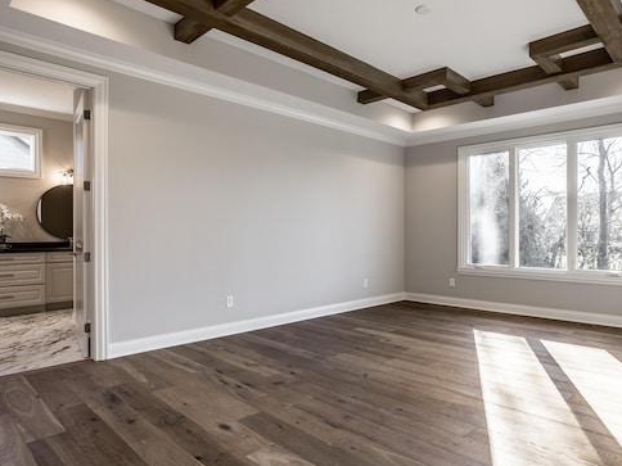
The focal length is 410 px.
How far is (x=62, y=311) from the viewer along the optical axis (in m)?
5.93

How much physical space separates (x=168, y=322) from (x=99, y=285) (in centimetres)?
72

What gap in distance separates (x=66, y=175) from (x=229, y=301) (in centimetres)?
379

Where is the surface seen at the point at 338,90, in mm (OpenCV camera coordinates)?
(341, -1702, 4910)

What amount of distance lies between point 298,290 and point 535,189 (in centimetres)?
334

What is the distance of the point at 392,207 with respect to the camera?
20.8 ft

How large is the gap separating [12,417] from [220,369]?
128cm

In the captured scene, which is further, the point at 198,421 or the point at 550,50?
the point at 550,50

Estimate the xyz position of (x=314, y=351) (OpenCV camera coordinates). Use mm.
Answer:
(38, 1081, 3758)

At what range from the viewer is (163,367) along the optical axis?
3.34 metres

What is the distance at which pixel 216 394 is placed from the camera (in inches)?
109

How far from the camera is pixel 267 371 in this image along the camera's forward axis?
3.22m

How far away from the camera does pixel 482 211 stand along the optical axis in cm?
569

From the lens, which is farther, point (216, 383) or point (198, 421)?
point (216, 383)

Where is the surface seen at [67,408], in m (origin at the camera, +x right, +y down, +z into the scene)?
(-1.48, 1.08, 2.62)

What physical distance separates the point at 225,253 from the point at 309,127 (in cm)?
195

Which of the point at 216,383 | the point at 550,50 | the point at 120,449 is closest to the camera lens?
the point at 120,449

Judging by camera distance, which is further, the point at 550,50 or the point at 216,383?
the point at 550,50

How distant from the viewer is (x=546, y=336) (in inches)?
160

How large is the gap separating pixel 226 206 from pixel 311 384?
218cm

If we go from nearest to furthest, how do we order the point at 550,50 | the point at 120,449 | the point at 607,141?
the point at 120,449 → the point at 550,50 → the point at 607,141

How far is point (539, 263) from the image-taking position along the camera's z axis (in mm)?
5121

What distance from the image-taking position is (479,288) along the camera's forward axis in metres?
5.62
